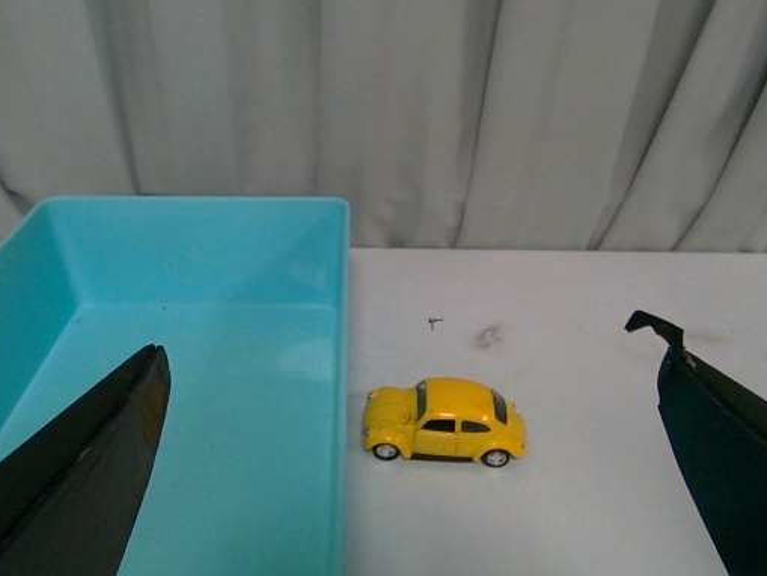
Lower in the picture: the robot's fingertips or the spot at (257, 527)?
the spot at (257, 527)

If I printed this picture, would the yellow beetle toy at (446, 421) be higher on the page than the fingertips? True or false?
false

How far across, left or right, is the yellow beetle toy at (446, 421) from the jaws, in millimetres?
52 mm to the right

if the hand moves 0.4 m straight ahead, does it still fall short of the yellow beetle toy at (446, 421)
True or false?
false

